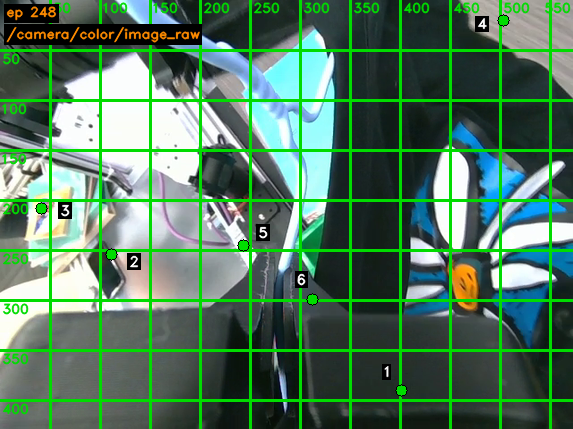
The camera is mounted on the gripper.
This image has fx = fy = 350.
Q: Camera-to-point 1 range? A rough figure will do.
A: 29 mm
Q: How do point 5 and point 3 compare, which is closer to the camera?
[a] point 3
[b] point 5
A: [b]
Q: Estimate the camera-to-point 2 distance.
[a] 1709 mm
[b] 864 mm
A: [b]
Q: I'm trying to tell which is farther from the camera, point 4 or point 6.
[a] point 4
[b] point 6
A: [a]
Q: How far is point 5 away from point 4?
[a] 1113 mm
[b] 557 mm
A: [b]
